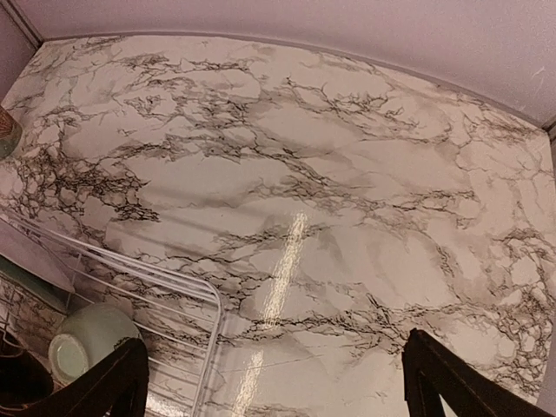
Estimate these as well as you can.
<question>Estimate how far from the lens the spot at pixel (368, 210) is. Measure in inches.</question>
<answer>13in.</answer>
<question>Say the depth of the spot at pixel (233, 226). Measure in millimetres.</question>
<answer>337mm.</answer>
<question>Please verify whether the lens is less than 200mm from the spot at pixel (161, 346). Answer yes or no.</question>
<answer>No.</answer>
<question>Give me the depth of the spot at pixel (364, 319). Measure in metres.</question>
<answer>0.29m.</answer>
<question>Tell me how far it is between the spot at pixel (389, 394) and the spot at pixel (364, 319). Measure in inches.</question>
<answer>4in.</answer>
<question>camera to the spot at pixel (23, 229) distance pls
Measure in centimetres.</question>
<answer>35cm.</answer>
